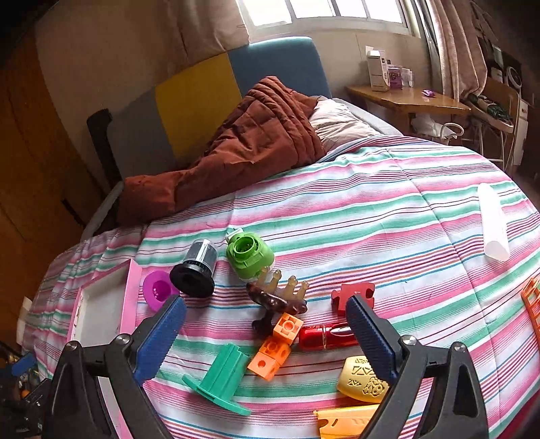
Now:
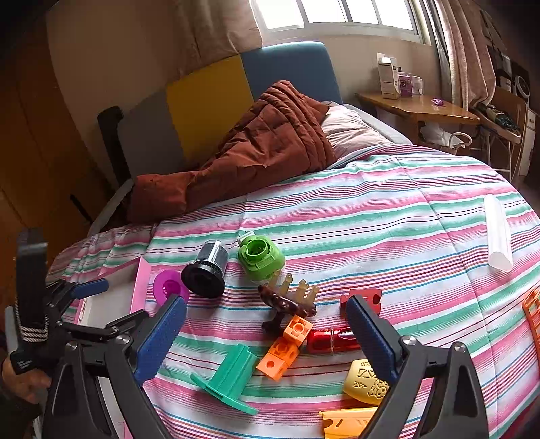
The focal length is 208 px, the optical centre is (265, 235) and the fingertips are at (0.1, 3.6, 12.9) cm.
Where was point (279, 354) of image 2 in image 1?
[270, 353]
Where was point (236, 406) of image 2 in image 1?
[228, 407]
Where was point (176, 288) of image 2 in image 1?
[166, 289]
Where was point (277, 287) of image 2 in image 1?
[266, 284]
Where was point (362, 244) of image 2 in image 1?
[353, 237]
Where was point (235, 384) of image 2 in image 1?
[226, 385]
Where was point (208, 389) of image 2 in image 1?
[200, 391]
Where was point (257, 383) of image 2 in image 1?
[249, 383]
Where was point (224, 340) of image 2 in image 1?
[214, 340]
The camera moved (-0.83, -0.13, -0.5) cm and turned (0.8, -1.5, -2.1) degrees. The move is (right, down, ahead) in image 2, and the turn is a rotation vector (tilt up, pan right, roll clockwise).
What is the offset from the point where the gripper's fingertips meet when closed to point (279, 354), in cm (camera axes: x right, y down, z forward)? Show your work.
Match in image 1: (270, 353)
Lens distortion: too large to triangulate
Depth ≈ 17.0 cm
Right of the camera ≈ 1.3 cm
Down from the camera ≈ 11.0 cm
From the fingertips = (right, down, depth) - fingertips = (1.3, 11.0, 17.0) - (0.1, 3.6, 12.9) = (1.2, 7.4, 4.1) cm
Between the fingers? no
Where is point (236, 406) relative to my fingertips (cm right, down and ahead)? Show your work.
Match in image 1: (228, 407)
Lens distortion: too large to triangulate
Depth ≈ 13.1 cm
Right of the camera ≈ -2.5 cm
Down from the camera ≈ 14.5 cm
From the fingertips = (right, down, depth) - fingertips = (-2.5, 14.5, 13.1) - (0.1, 3.6, 12.9) = (-2.6, 10.9, 0.2) cm
Between the fingers? no
